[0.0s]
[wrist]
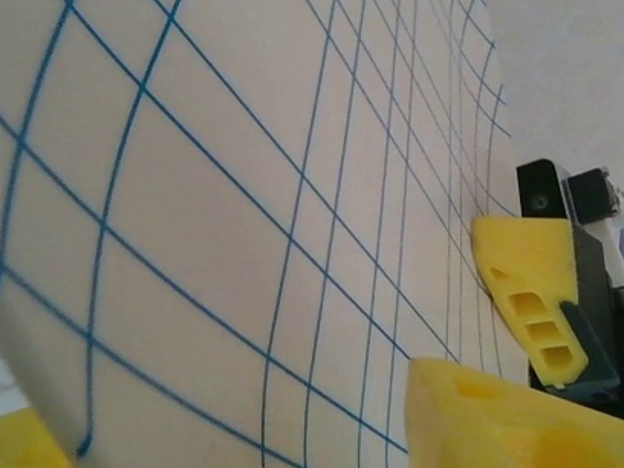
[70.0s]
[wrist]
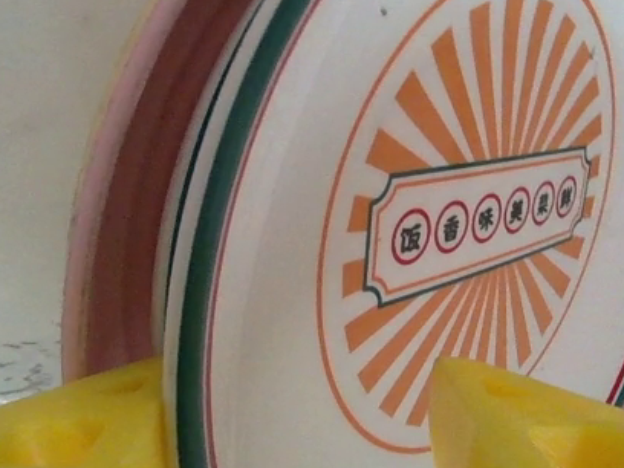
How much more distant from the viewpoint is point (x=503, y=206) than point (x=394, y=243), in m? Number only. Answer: 0.022
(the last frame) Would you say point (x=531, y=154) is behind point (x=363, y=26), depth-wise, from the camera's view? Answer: Yes.
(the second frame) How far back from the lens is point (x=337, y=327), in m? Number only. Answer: 0.114
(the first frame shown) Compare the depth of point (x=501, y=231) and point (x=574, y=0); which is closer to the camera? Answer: point (x=501, y=231)
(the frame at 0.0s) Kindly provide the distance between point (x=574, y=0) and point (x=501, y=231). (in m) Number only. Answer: 0.517
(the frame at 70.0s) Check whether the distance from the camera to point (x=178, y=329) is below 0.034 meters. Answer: No.
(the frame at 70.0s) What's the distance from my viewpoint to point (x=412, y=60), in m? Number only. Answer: 0.106
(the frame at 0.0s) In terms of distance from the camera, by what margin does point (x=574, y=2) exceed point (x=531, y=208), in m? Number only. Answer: 0.322
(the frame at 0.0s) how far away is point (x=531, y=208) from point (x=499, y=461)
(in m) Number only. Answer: 0.239
